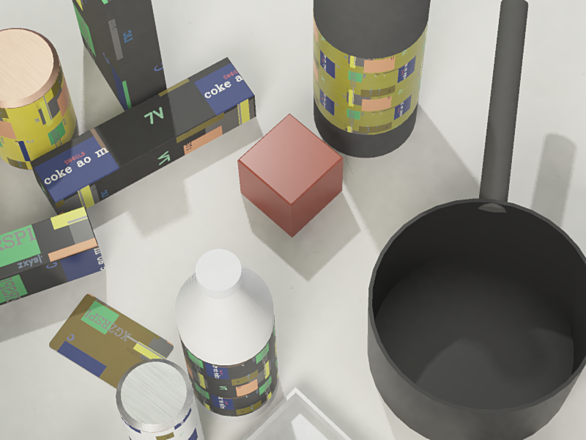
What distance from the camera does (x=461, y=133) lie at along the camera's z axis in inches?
48.44

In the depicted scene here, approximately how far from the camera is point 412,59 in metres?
1.108

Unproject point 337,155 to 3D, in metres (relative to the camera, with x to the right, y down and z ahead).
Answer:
(0.035, -0.051, 1.155)

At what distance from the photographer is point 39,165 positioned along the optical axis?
46.50 inches

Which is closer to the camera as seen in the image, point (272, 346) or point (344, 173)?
point (272, 346)

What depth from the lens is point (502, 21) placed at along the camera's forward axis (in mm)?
1139

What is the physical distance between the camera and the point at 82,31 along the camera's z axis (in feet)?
4.083

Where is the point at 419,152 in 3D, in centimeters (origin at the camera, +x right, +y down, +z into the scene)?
(10.6, -5.7, 122.3)

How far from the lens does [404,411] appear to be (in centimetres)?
109.4

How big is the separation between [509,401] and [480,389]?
24 millimetres

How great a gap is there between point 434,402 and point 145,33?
36.8 centimetres

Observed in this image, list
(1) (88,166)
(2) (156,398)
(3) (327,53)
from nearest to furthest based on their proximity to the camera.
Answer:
(2) (156,398), (3) (327,53), (1) (88,166)

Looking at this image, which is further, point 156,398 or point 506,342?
point 506,342

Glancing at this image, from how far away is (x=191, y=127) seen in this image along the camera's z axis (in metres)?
1.195

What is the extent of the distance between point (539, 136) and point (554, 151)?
19 millimetres

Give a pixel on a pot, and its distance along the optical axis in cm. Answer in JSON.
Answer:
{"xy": [480, 296], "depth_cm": 116.0}

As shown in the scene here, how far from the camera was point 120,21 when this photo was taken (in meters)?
1.111

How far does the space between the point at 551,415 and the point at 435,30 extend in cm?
36.8

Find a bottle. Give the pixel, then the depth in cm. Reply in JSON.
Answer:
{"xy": [228, 337], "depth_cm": 97.9}
